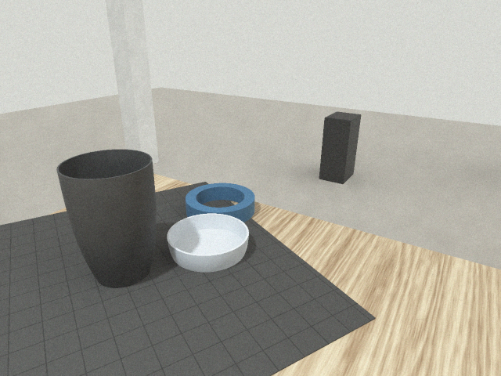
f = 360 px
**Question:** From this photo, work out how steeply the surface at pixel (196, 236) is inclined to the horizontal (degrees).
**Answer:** 0°

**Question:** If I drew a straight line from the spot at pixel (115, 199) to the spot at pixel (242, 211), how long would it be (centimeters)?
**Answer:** 22 cm

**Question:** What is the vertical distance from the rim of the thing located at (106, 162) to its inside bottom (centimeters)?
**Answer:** 13 cm

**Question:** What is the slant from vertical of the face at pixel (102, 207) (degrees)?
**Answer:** 1°

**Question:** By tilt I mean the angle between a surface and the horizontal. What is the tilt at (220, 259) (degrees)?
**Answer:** 85°

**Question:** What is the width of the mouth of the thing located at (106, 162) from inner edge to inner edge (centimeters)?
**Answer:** 9 cm

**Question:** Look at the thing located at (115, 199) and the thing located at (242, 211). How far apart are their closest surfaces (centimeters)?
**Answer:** 10 cm

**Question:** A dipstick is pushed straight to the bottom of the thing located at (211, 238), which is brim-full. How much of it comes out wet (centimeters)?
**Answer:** 2 cm

